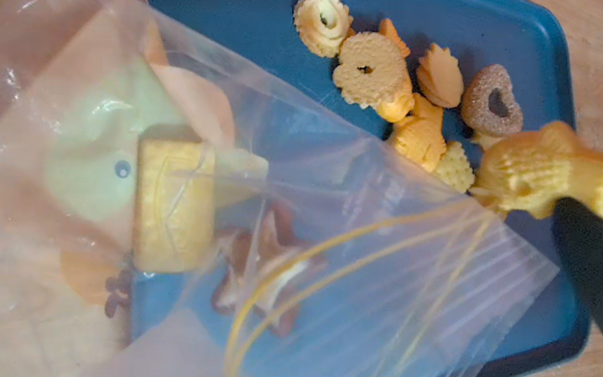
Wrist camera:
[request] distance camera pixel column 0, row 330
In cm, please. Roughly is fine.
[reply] Somewhere near 17 cm.
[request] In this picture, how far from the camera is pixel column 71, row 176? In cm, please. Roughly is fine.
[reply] About 17 cm.
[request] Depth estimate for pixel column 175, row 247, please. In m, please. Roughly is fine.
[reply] Pixel column 175, row 247 sits about 0.19 m away.
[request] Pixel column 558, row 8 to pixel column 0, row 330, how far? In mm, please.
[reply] About 506 mm apart.
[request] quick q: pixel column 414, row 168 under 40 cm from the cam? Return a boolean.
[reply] True
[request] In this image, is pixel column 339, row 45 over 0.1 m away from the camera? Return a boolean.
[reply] True
